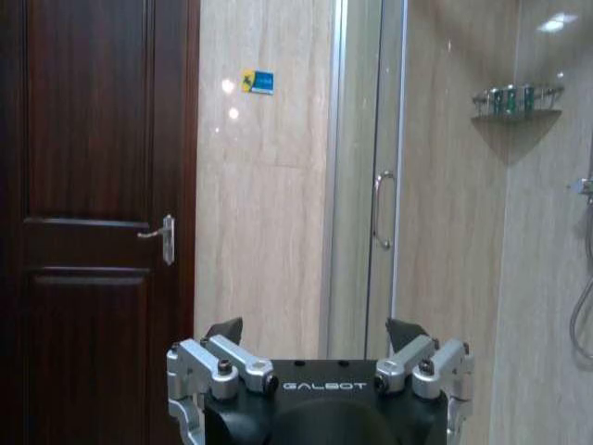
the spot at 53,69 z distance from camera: 113.5cm
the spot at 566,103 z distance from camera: 124.5cm
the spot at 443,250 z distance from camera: 141.0cm
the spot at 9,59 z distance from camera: 110.4cm
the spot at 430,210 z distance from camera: 139.2cm
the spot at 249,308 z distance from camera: 121.7cm
